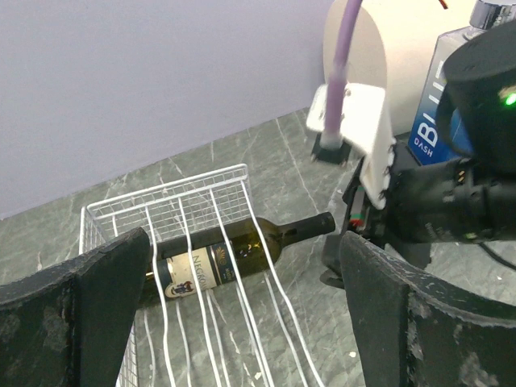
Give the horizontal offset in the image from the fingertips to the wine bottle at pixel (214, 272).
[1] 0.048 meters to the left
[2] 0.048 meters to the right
1
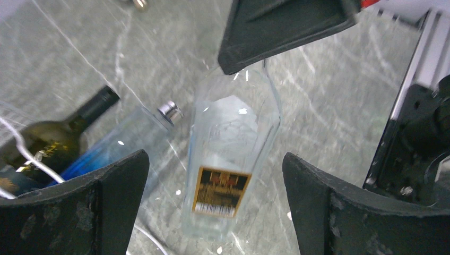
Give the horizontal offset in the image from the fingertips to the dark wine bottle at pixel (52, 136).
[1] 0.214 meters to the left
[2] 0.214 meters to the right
1
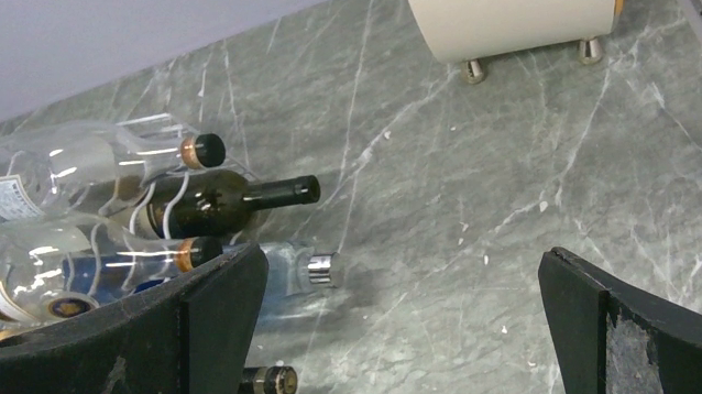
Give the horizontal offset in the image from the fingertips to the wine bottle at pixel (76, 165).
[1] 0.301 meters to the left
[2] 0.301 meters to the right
1
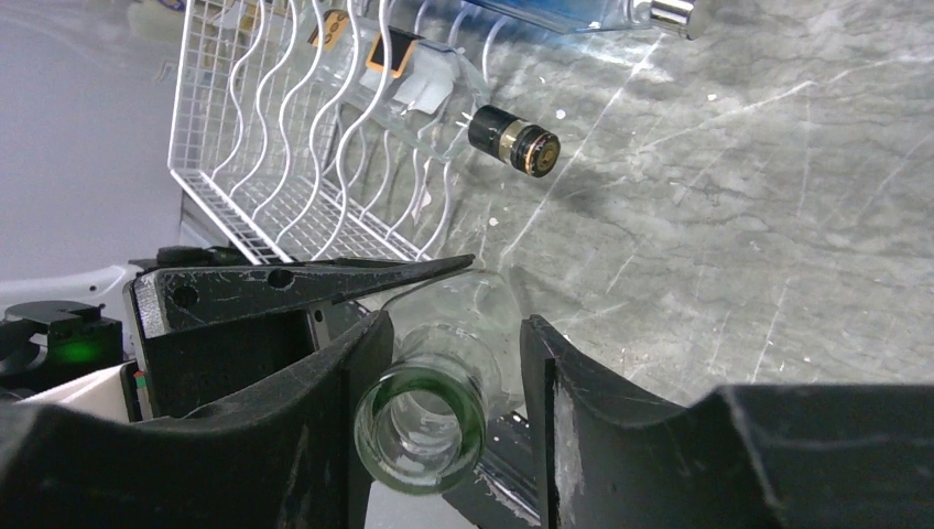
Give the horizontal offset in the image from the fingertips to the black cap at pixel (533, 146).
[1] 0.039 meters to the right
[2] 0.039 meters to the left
1
